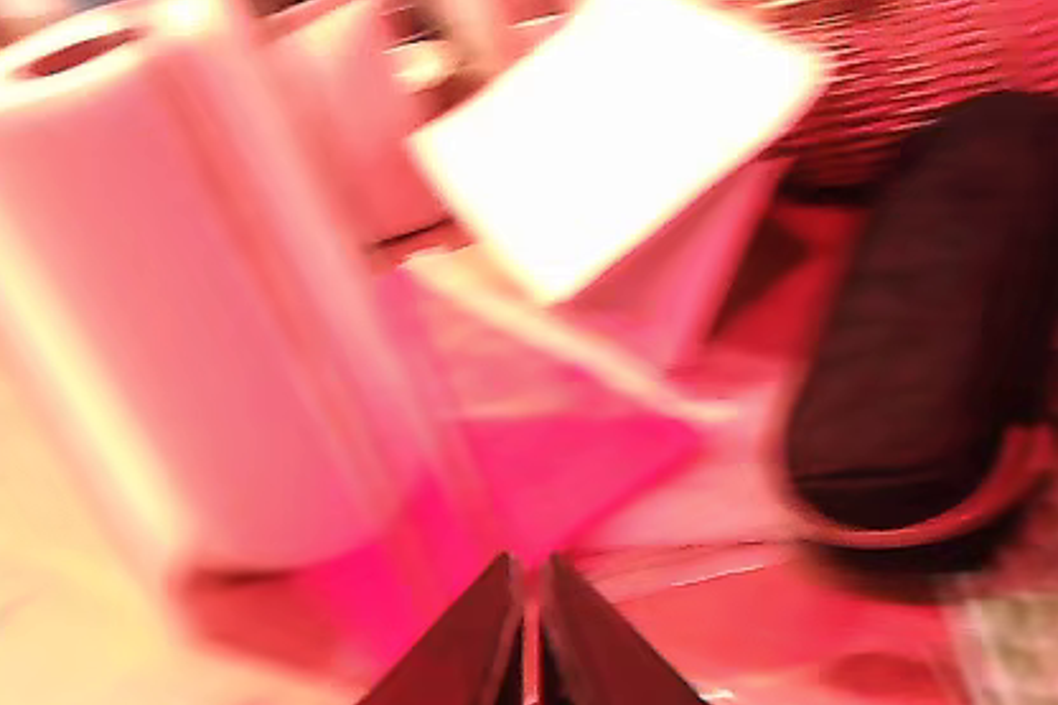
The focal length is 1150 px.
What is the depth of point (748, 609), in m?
0.39
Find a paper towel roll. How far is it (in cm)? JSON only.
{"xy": [105, 181], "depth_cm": 37.0}
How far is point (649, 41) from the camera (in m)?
0.56
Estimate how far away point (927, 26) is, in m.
0.49
